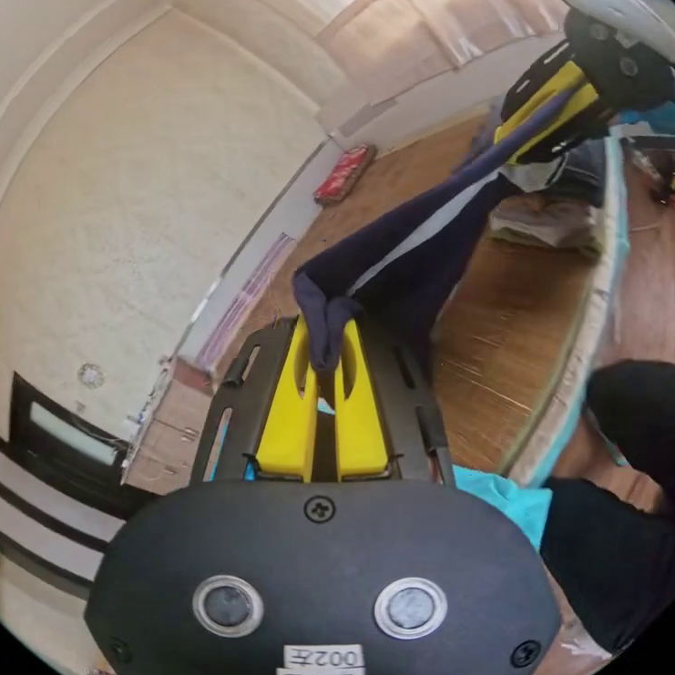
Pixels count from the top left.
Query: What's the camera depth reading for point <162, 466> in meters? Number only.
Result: 1.61
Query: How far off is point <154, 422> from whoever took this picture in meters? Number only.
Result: 1.51
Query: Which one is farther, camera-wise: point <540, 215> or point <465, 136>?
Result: point <465, 136>
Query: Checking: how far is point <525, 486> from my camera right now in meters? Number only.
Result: 0.31
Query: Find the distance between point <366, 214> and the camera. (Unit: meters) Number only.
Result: 1.31
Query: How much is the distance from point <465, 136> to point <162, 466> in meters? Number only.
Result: 2.90
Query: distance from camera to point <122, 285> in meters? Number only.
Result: 1.49
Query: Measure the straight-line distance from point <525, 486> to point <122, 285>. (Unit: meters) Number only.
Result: 2.32
